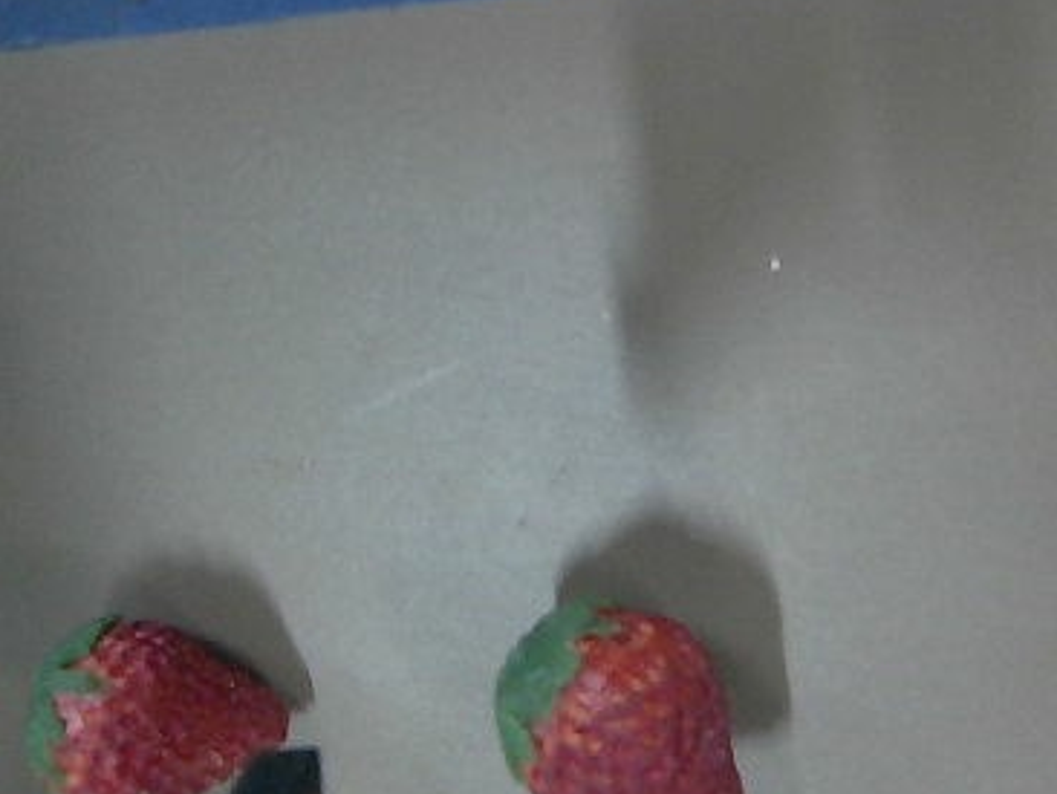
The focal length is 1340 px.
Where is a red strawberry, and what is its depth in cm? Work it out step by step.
Location: (613, 726)
Opposite edges: (498, 724), (729, 724)
Size in the image = 729 − 498 = 231 px
Actual size ≈ 3.2 cm
Depth = focal length × actual size / size in the image = 1340 × 3.2 / 231 = 18.6 cm
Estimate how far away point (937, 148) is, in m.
0.17
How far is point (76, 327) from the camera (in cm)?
20.8
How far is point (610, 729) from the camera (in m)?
0.18
